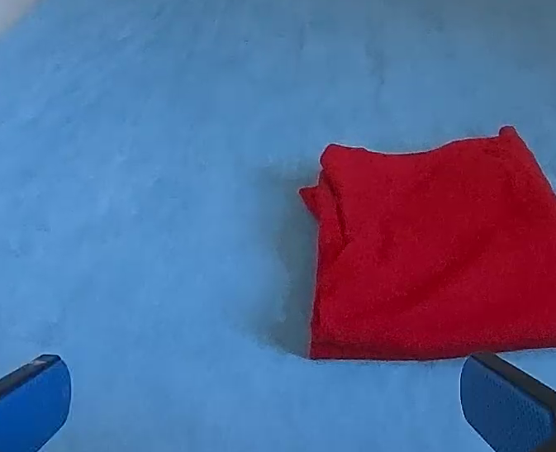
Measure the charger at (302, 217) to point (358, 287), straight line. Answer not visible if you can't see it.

not visible

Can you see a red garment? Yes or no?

yes

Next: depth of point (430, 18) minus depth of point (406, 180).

421 millimetres

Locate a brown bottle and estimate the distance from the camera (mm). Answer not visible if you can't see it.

not visible

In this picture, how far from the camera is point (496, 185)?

534 millimetres

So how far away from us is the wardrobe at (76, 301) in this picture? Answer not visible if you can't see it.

not visible

